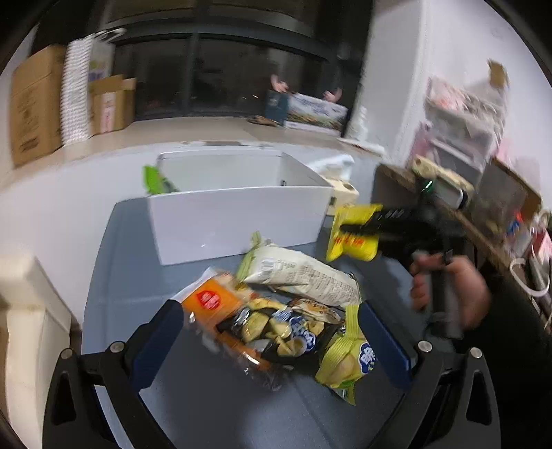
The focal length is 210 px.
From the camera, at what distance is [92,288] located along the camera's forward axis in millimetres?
218

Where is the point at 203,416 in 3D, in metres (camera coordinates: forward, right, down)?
(0.135, -0.071, 0.186)

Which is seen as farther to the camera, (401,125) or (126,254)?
(401,125)

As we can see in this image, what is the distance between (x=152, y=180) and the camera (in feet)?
0.81

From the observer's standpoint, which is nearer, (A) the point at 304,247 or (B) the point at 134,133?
(A) the point at 304,247

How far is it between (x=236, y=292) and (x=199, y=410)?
0.504 ft

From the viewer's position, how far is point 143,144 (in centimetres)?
39.3

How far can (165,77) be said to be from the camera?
68.3 cm

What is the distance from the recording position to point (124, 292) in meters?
0.23

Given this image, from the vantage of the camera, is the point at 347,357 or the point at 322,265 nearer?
the point at 347,357

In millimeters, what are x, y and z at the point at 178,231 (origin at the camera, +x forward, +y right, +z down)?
(271, -134, 8)

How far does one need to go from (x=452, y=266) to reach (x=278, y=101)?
2.922 ft

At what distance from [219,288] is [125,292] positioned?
0.14 m

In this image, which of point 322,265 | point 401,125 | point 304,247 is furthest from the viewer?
point 401,125

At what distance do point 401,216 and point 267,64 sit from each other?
1.00 meters

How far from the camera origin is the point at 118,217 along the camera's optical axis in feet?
1.20

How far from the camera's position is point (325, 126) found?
0.88 meters

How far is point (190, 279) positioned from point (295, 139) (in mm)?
510

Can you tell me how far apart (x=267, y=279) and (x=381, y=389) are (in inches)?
8.19

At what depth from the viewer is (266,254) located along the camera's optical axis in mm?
240

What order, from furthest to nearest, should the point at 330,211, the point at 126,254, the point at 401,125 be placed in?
the point at 401,125 > the point at 330,211 > the point at 126,254

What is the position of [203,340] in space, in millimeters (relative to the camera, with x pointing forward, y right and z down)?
(210, -84, 134)

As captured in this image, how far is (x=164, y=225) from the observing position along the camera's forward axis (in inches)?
10.09
